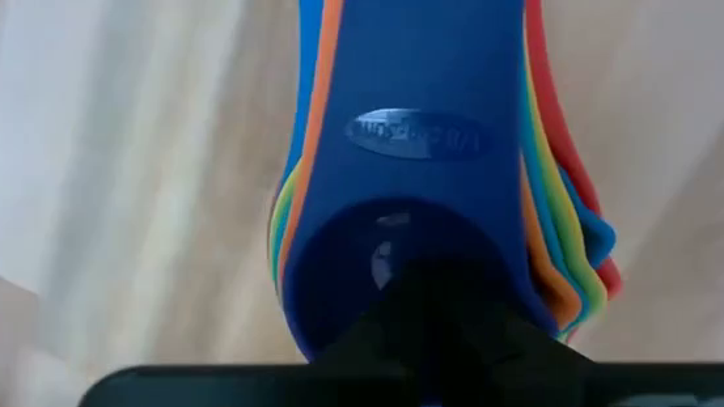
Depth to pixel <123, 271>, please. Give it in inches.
~7.7 inches
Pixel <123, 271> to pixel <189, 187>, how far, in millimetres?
~54 millimetres
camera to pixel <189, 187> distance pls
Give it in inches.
~7.0 inches
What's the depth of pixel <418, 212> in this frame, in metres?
~0.087 metres
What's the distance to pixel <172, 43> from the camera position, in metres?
~0.165 metres
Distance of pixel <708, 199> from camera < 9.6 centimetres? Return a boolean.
False
